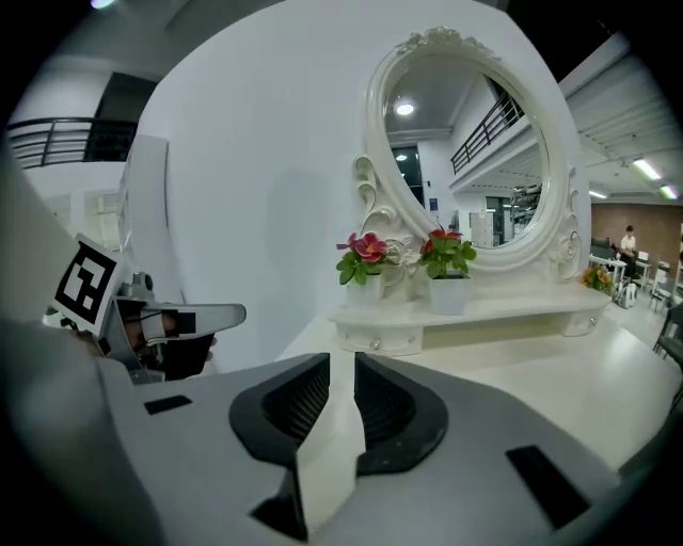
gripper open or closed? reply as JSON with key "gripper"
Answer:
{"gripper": "open"}
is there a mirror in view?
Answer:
Yes, there's an oval mirror in an ornate frame.
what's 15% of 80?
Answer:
It's 12
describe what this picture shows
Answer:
A gripper points at a white dressing table with an ornate oval mirror and small potted flowers, with an open indoor space and a person in the background.
Please estimate how far the knob at (376, 342) lies from the flowers at (364, 254). Reply in plain English.
Answer:
The straight-line distance between the knob at (376, 342) and the flowers at (364, 254) is 6.5 in.
